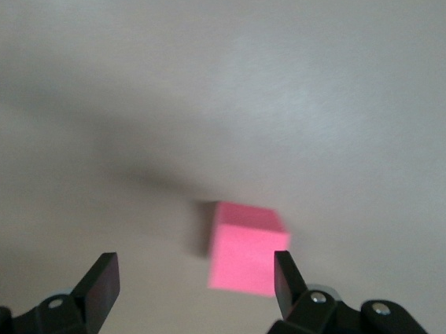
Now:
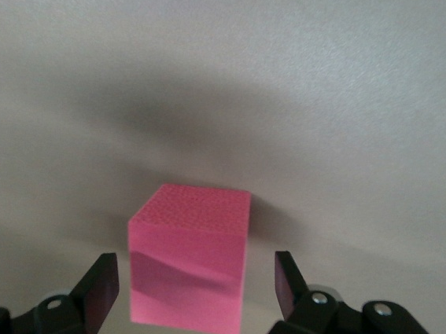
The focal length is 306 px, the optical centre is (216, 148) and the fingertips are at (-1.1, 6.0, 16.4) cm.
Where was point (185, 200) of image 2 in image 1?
[233, 212]
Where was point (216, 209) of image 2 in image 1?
[256, 218]
